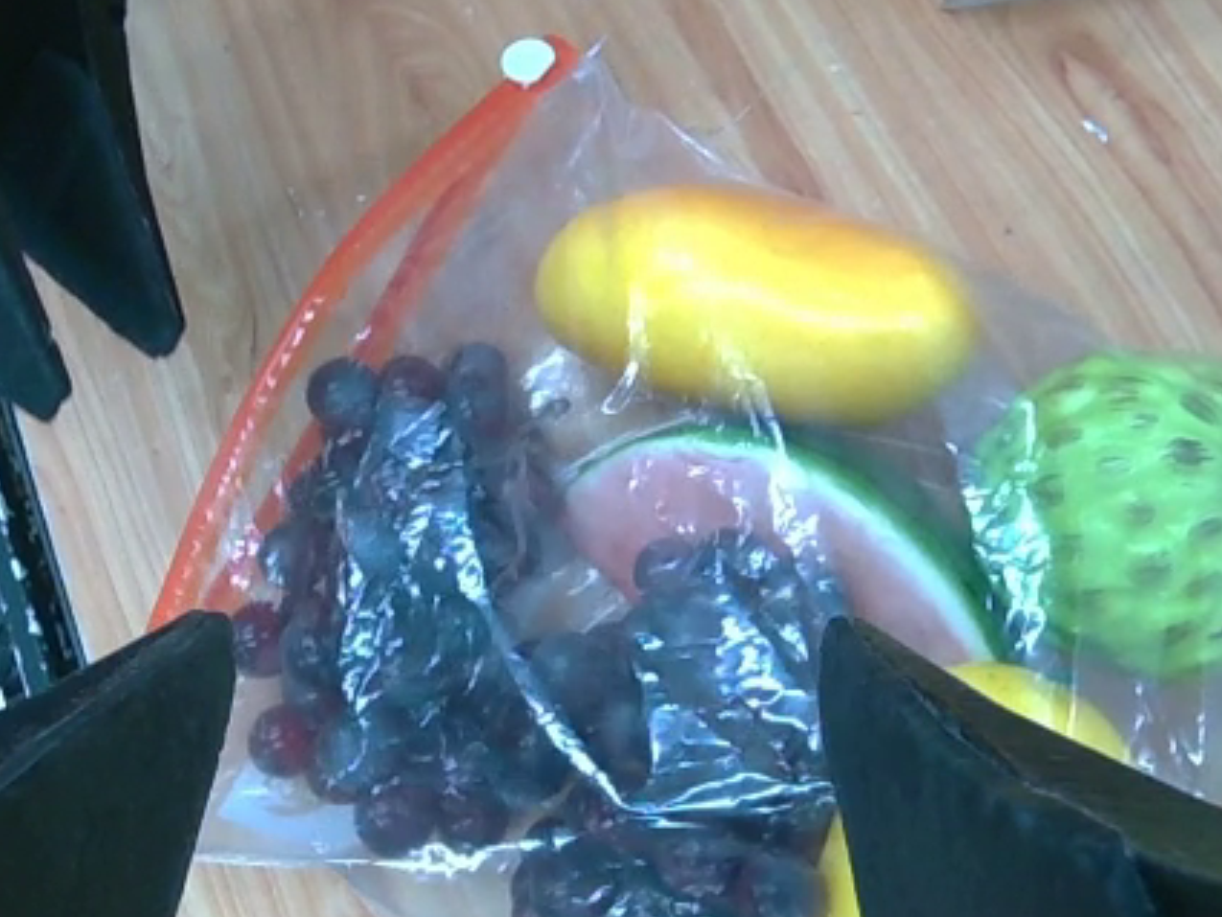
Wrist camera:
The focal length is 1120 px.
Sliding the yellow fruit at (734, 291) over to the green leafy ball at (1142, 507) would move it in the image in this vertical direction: down.
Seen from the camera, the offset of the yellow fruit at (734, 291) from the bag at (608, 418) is 1.2 inches right, 1.2 inches up and 0.3 inches back.
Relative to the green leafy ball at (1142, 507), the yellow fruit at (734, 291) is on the left in the image.
